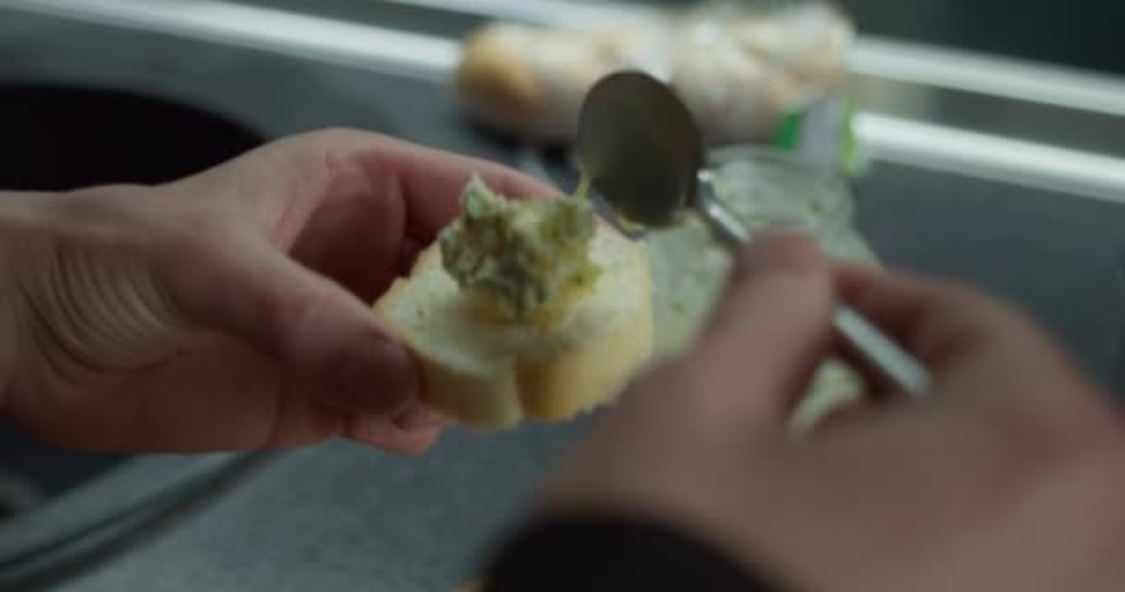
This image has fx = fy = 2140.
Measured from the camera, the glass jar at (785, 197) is 876 mm away.
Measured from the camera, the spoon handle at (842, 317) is 520 mm away.
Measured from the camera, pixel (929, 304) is 517 mm away.
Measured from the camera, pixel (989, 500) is 466 mm away.
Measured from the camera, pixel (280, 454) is 784 mm away.
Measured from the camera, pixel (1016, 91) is 990 mm away.
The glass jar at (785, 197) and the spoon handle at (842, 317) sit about 359 mm from each other.
